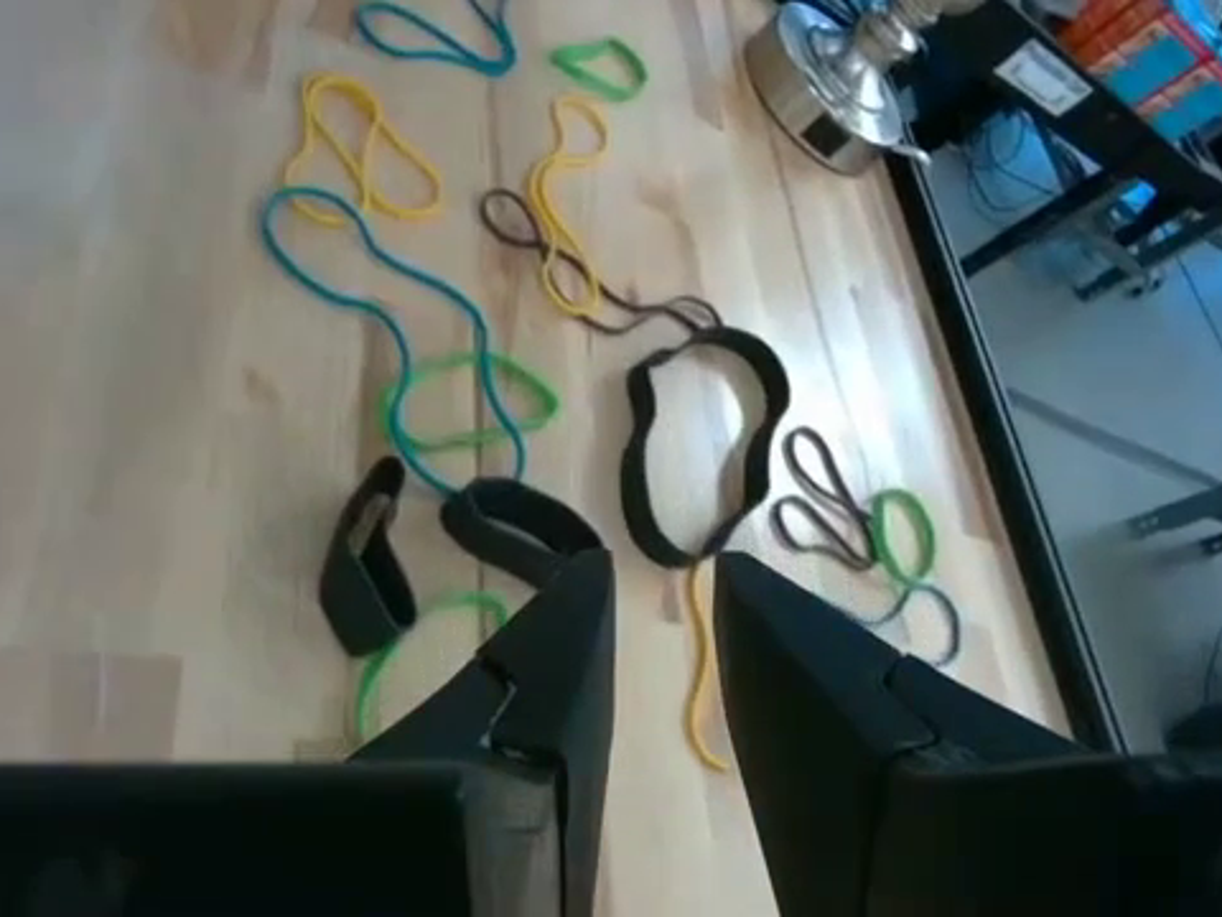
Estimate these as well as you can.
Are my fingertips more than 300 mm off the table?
no
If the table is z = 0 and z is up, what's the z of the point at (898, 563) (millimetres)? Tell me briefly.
It's 0 mm up.
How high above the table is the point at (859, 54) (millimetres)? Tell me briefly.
It's 50 mm up.
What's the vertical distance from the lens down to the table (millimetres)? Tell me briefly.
The camera is at 242 mm.
